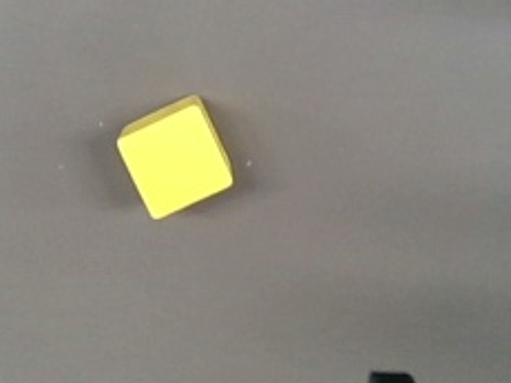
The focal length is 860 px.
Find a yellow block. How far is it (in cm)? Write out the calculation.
Pixel: (171, 149)
Edges: (155, 114), (196, 202)
Apparent size = sqrt((196 - 155)^2 + (202 - 114)^2) = 97 px
Physical size: about 5.3 cm
Distance = focal length * physical size / apparent size = 860 * 5.3 / 97 = 47.0 cm
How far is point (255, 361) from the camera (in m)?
0.526
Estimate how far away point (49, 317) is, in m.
0.526
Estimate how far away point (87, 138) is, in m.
0.513
